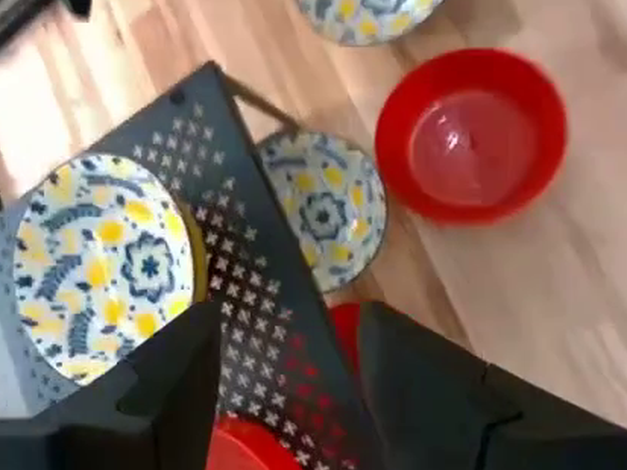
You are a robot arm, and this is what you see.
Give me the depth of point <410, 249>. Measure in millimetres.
396 millimetres
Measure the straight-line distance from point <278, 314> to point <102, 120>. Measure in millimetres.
348 millimetres
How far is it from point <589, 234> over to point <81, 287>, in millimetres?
338 millimetres
